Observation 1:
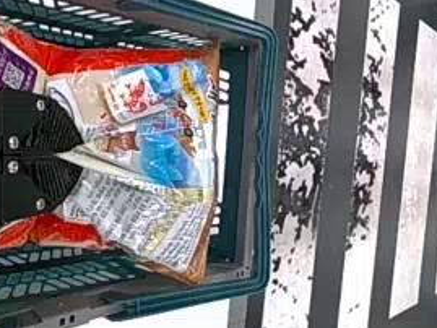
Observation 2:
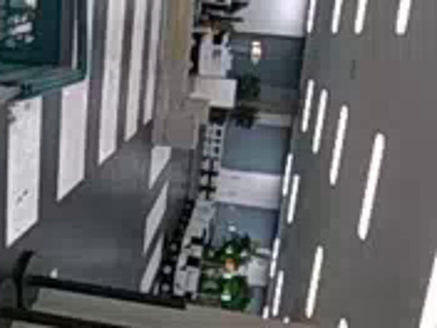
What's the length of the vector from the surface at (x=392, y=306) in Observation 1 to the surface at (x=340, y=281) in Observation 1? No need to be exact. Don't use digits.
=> eighty-seven centimetres
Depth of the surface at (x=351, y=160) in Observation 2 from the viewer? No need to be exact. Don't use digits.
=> seven hundred eighty-two centimetres
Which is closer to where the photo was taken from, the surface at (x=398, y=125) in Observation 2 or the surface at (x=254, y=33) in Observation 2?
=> the surface at (x=398, y=125) in Observation 2
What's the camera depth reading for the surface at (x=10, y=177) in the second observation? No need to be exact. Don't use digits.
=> two hundred forty-nine centimetres
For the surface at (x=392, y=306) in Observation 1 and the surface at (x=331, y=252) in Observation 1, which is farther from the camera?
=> the surface at (x=392, y=306) in Observation 1
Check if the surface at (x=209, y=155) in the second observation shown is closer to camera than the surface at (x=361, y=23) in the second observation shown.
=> no
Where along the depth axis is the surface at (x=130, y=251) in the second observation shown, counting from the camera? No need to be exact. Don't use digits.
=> six hundred twenty-one centimetres
